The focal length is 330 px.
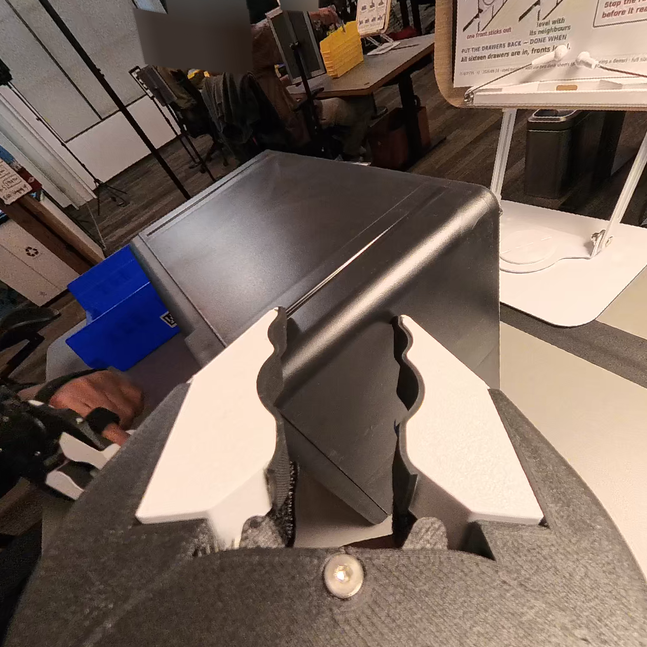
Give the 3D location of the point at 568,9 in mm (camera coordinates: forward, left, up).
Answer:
(286, -207, 262)

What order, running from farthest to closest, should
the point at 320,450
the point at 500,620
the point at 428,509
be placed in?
the point at 320,450 → the point at 428,509 → the point at 500,620

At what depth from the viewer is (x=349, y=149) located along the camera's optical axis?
2581 mm

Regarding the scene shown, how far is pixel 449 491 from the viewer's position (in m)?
0.063

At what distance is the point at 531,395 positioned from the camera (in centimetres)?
29.2

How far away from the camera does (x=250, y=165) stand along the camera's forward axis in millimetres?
325

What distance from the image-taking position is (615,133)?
1529 mm

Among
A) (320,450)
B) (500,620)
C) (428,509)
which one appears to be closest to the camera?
(500,620)

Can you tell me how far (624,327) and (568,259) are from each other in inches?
4.19

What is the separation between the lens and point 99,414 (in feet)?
1.132

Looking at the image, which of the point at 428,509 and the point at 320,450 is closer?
the point at 428,509

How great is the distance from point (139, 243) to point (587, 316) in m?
0.424

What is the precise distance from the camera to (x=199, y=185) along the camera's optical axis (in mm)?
4331

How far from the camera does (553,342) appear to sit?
317mm

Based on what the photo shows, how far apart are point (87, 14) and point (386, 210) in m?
7.835

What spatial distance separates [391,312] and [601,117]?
2.139 meters

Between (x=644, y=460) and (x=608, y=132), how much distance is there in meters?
1.950

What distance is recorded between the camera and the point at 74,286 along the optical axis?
26.70 inches

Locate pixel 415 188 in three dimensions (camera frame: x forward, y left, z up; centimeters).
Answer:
(19.0, -5.3, 7.5)

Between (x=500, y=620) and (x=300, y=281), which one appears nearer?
(x=500, y=620)

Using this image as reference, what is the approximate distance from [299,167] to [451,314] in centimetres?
17.7

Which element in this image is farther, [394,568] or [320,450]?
[320,450]

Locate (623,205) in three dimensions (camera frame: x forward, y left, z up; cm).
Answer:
(32.5, -30.4, 11.8)
